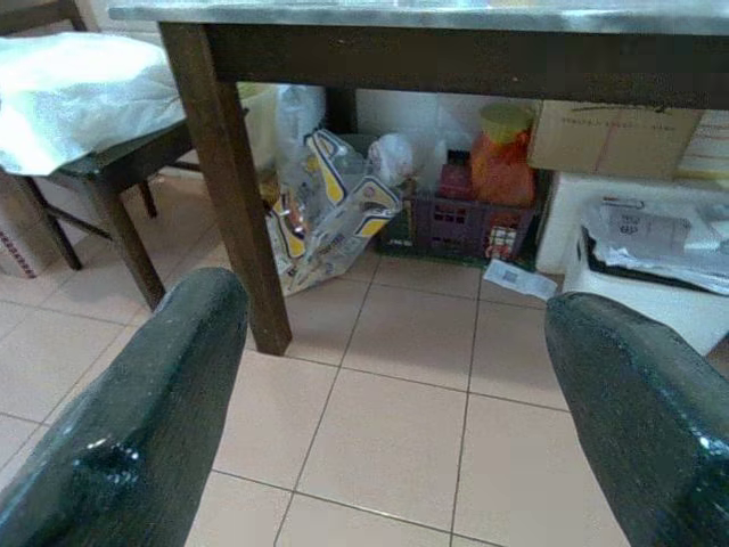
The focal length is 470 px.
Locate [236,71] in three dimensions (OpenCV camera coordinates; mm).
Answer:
(-179, -277, 636)

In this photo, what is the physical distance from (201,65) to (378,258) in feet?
2.437

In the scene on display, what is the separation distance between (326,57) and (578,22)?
289 mm

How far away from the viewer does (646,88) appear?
515mm

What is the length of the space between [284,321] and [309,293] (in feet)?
0.573

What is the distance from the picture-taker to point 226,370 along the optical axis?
0.086 metres

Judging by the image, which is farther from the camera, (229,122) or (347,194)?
(347,194)

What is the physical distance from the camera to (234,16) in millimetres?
546

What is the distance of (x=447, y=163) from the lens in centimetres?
120.2

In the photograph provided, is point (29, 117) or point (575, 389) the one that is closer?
point (575, 389)

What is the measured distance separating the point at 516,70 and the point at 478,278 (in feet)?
2.419

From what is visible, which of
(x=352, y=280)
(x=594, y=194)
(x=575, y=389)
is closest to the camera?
(x=575, y=389)

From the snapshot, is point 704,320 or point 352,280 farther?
point 352,280

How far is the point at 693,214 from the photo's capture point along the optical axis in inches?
37.27

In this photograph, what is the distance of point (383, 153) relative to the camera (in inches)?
45.08

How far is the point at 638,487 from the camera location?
0.234ft

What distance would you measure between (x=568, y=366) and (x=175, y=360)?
2.87 inches

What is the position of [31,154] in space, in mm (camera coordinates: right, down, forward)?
(-628, -222, 868)

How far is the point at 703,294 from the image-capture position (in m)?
0.882

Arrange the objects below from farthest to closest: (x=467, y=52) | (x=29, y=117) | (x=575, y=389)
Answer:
(x=29, y=117) → (x=467, y=52) → (x=575, y=389)

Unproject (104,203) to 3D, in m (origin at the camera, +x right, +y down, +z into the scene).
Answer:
(-0.519, -0.138, 0.916)

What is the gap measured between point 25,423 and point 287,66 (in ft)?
2.930

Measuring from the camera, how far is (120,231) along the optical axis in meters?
0.963
